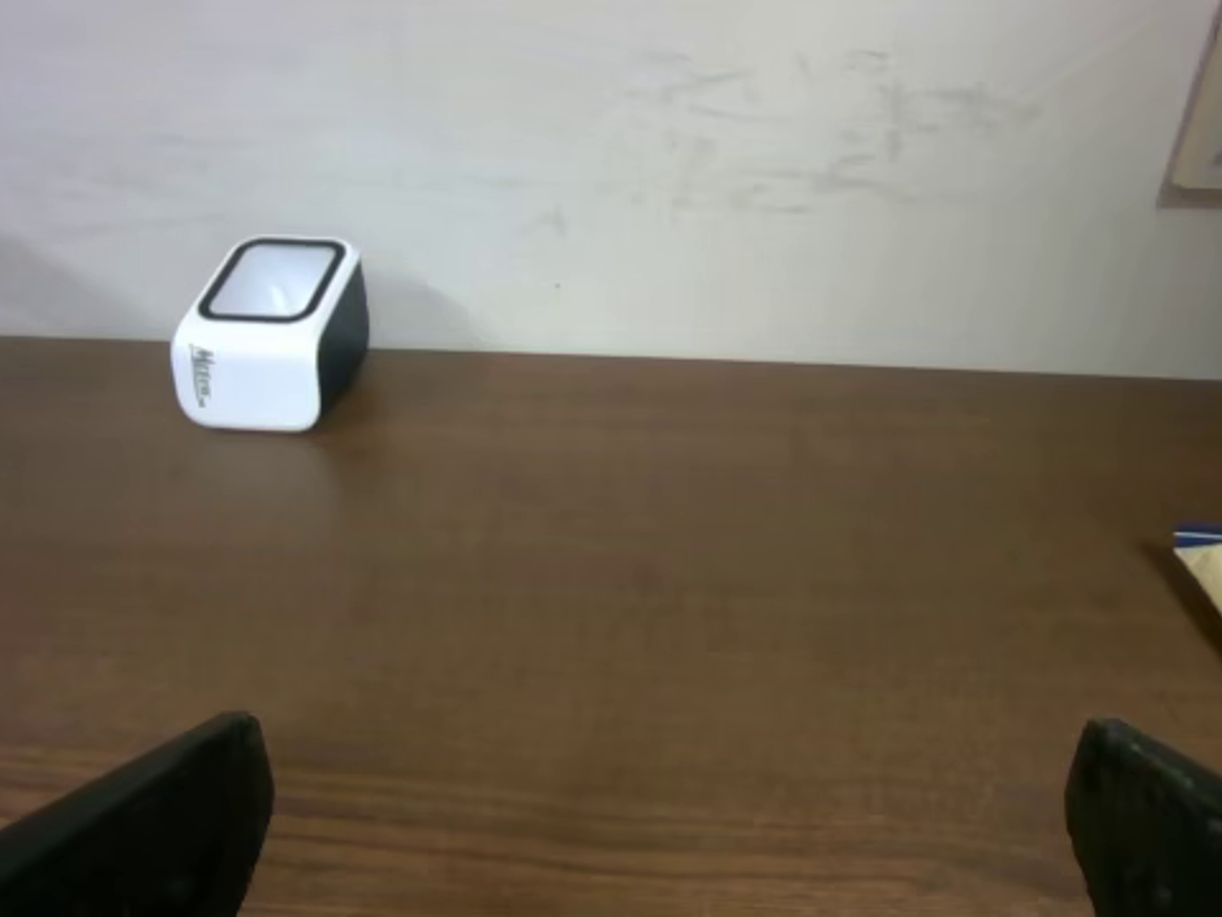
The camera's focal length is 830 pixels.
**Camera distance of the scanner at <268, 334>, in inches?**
About 19.3 inches from the camera.

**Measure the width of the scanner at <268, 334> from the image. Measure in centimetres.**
I'd put it at 11.9 centimetres.

